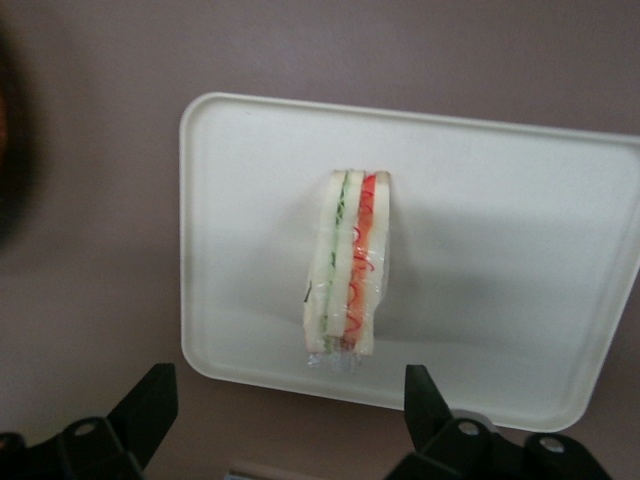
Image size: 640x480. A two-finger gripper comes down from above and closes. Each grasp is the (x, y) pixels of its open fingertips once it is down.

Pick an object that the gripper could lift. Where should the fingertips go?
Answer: [[296, 262], [397, 278]]

